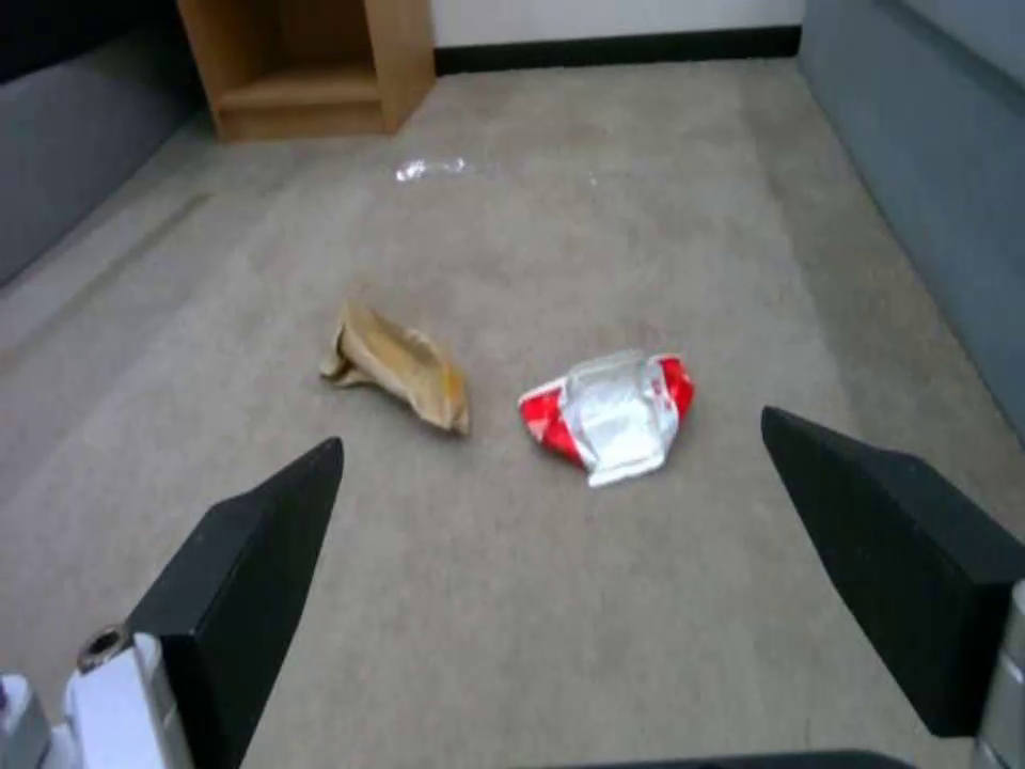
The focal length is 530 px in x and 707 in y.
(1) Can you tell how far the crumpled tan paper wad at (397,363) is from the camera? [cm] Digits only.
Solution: 51.0
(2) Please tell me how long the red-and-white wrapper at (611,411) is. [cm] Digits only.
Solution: 14.4
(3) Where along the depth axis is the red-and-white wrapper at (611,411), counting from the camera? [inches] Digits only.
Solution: 18.1
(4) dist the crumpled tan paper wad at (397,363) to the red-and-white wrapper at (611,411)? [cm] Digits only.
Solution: 20.5
